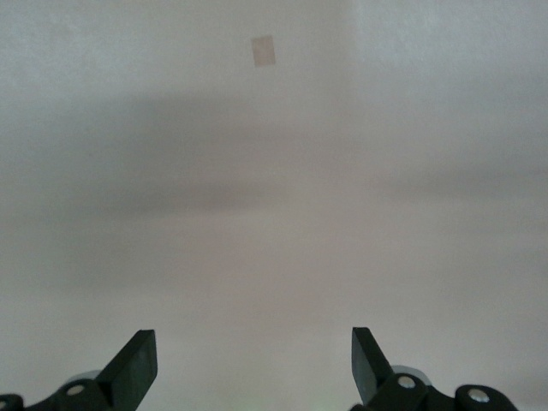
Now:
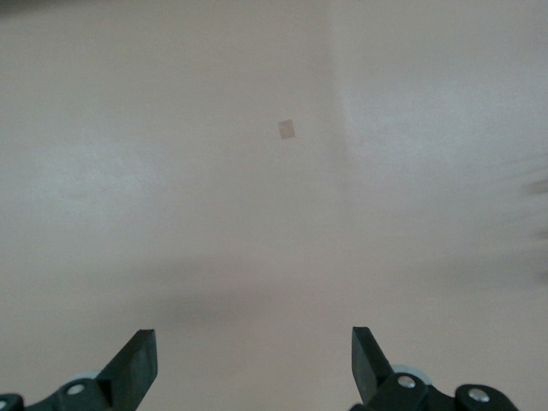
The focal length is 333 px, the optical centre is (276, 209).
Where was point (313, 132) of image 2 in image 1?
[304, 59]
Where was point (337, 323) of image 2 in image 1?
[310, 297]
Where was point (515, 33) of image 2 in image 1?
out of view
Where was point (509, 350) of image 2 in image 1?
[490, 332]
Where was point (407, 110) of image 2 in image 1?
[449, 34]
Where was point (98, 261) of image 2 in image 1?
[14, 214]
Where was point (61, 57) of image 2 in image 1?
out of view
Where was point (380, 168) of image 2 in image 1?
[392, 121]
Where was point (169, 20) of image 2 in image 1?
out of view
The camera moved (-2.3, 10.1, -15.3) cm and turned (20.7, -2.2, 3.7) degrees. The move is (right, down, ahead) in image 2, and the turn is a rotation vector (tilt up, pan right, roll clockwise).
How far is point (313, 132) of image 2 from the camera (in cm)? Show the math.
Same point in image 1: (304, 59)
Lens distortion: small
Corrected for the turn = (304, 59) rotated by (-20.7, 2.2, -3.7) degrees = (309, 186)
Parallax in y = 186 − 132 = 54 px
Pixels from centre = 186 − 209 = -23 px
Depth = (focal length × move down − pixels from centre × move ahead) ÷ parallax = (333 × 10.1 − (-23) × (-15.3)) ÷ 54 = (3363.3 − 351.9) ÷ 54 = 3011.4 ÷ 54 = 55.8 cm
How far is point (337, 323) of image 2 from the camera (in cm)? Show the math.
Same point in image 1: (310, 297)
Lens distortion: small
Corrected for the turn = (310, 297) rotated by (-20.7, 2.2, -3.7) degrees = (342, 444)
Parallax in y = 444 − 323 = 121 px
Pixels from centre = 444 − 209 = 235 px
Depth = (focal length × move down − pixels from centre × move ahead) ÷ parallax = (333 × 10.1 − 235 × (-15.3)) ÷ 121 = (3363.3 − (-3595.5)) ÷ 121 = 6958.8 ÷ 121 = 57.5 cm
